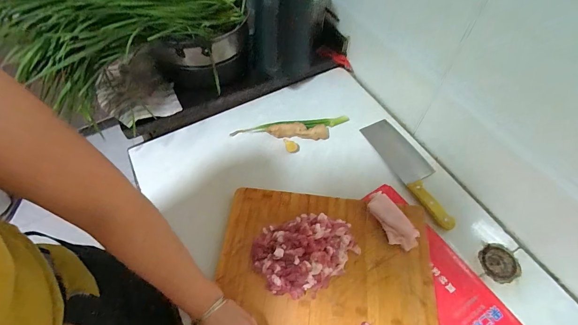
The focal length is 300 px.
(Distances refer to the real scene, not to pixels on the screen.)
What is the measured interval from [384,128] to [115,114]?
0.60 meters

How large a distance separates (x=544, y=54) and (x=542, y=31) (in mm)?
41

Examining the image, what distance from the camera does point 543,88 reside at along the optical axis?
1.950ft

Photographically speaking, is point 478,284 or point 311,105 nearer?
point 478,284

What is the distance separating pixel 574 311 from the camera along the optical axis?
20.07 inches

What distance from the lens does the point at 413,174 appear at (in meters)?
0.65

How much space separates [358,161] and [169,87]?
473 mm

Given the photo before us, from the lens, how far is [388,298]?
49.9 centimetres

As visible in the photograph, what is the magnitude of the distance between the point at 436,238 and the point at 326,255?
0.717 ft

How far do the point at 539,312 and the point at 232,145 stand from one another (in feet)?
2.19

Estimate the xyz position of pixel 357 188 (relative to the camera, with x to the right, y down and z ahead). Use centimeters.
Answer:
(15.2, 5.8, 67.1)

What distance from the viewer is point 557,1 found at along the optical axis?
0.50 meters

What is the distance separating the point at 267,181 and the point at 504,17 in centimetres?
54.6

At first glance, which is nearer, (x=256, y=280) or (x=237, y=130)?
(x=256, y=280)

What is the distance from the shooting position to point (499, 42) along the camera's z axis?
22.35 inches

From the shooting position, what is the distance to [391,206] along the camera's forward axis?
0.56m

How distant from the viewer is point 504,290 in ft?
1.73

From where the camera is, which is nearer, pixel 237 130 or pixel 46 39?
pixel 46 39

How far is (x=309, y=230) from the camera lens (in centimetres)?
51.1

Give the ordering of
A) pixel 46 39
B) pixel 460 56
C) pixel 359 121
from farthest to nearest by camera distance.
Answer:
pixel 359 121 > pixel 460 56 > pixel 46 39

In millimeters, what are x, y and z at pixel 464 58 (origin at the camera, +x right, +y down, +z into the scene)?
(351, -207, 601)

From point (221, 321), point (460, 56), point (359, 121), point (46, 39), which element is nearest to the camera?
point (221, 321)

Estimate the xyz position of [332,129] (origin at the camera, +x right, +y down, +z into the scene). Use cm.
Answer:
(10.4, -7.9, 71.9)
